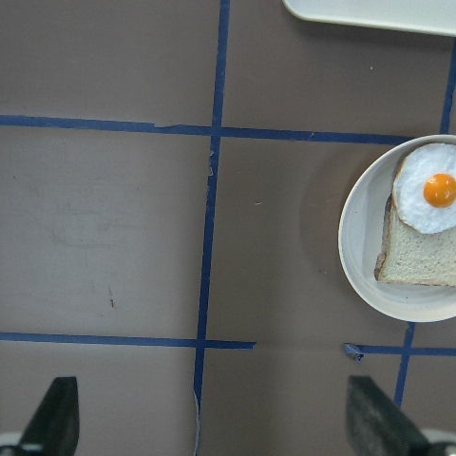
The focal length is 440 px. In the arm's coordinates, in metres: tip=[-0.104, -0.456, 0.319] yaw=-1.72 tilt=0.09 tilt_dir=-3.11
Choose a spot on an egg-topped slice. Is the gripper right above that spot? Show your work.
Egg-topped slice: pixel (434, 184)
Spot straight below the gripper: (181, 224)
Gap right in the image ≈ 0.256 m
Gap up in the image ≈ 0.044 m
Image right, in the arm's axes = (cos(yaw), sin(yaw)) = (cos(-1.72), sin(-1.72)) = (-0.149, -0.989)
Image up, in the arm's axes = (-sin(yaw), cos(yaw)) = (0.989, -0.149)
Move = gap right * image right + gap up * image up = 0.256 * (-0.149, -0.989) + 0.044 * (0.989, -0.149) = (0.005, -0.260) m
Goal = tip + move = (-0.104, -0.456) + (0.005, -0.260) = (-0.099, -0.716) m
Distance to move = sqrt(0.005^2 + (-0.260)^2) = 0.260 m
Lined up (within 0.02 m)? 0.260 >= 0.02, so no
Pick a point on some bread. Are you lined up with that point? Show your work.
Bread: pixel (441, 258)
Spot straight below the gripper: (181, 224)
Gap right in the image ≈ 0.280 m
Gap up in the image ≈ -0.039 m
Image right, in the arm's axes = (cos(yaw), sin(yaw)) = (cos(-1.72), sin(-1.72)) = (-0.149, -0.989)
Image up, in the arm's axes = (-sin(yaw), cos(yaw)) = (0.989, -0.149)
Move = gap right * image right + gap up * image up = 0.280 * (-0.149, -0.989) + (-0.039) * (0.989, -0.149) = (-0.080, -0.271) m
Goal = tip + move = (-0.104, -0.456) + (-0.080, -0.271) = (-0.184, -0.727) m
Distance to move = sqrt((-0.080)^2 + (-0.271)^2) = 0.283 m
Lined up (within 0.02 m)? 0.283 >= 0.02, so no
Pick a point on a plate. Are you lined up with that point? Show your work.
Plate: pixel (411, 303)
Spot straight below the gripper: (181, 224)
Gap right in the image ≈ 0.259 m
Gap up in the image ≈ -0.094 m
Image right, in the arm's axes = (cos(yaw), sin(yaw)) = (cos(-1.72), sin(-1.72)) = (-0.149, -0.989)
Image up, in the arm's axes = (-sin(yaw), cos(yaw)) = (0.989, -0.149)
Move = gap right * image right + gap up * image up = 0.259 * (-0.149, -0.989) + (-0.094) * (0.989, -0.149) = (-0.132, -0.242) m
Goal = tip + move = (-0.104, -0.456) + (-0.132, -0.242) = (-0.236, -0.698) m
Distance to move = sqrt((-0.132)^2 + (-0.242)^2) = 0.276 m
Lined up (within 0.02 m)? 0.276 >= 0.02, so no
